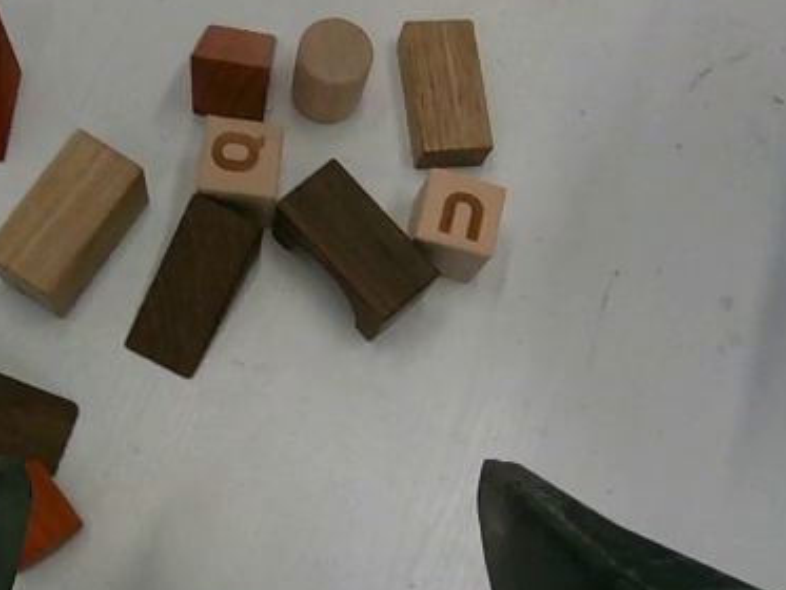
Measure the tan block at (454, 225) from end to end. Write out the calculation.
Physical span ≈ 3.6 cm
Opposite edges: (442, 272), (468, 178)
Span in pixels = sqrt((468 - 442)^2 + (272 - 178)^2) = 98 px
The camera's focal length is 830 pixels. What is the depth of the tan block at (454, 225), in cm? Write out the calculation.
Depth = focal length * physical span / span in pixels = 830 * 3.6 / 98 = 30.5 cm
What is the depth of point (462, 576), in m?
0.31
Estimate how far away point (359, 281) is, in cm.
30.0
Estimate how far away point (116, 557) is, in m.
0.30
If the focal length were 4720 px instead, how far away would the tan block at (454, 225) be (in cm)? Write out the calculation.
Depth = focal length * physical span / span in pixels = 4720 * 3.6 / 98 = 173.4 cm
